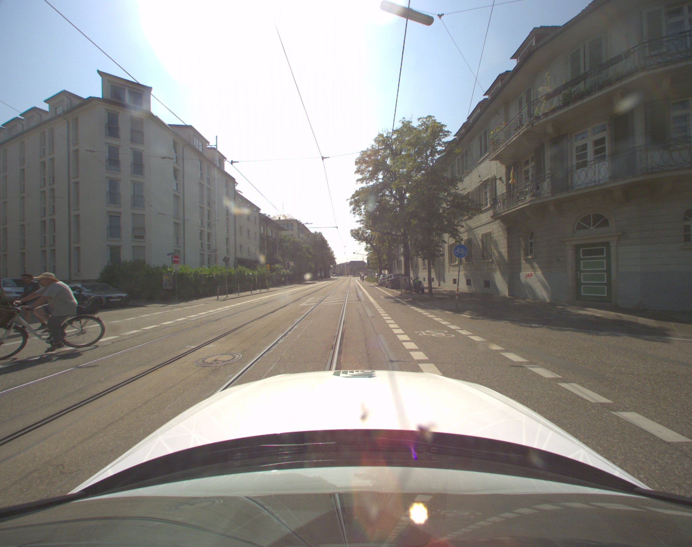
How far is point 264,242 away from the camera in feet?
171

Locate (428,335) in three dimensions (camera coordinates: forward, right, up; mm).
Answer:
(6529, 1971, -1568)

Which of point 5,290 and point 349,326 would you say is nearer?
point 349,326

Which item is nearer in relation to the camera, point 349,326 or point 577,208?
point 349,326

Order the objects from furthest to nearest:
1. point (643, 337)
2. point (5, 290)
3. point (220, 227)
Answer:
point (220, 227) → point (5, 290) → point (643, 337)

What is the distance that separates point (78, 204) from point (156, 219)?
5980 millimetres

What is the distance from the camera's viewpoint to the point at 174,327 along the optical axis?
8.24 m

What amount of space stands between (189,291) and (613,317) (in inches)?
851

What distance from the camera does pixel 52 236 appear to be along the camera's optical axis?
2343 cm

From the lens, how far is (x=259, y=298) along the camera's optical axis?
18.0 meters

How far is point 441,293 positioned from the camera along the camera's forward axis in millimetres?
18123

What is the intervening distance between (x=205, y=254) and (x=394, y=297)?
79.8 ft

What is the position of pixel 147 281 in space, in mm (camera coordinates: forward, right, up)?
(18162, -14290, -645)

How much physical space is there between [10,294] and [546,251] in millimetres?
33018

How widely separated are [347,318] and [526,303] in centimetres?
835

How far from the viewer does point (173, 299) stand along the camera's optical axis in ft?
57.6

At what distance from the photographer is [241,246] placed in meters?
41.0

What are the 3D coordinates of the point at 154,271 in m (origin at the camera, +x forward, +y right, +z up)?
(18.16, -13.76, 0.02)

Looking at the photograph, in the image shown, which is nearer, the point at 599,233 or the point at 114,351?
the point at 114,351

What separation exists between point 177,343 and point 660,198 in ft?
51.3

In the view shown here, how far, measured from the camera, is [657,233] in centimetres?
896

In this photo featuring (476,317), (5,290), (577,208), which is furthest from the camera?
(5,290)

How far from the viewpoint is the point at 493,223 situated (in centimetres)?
1566
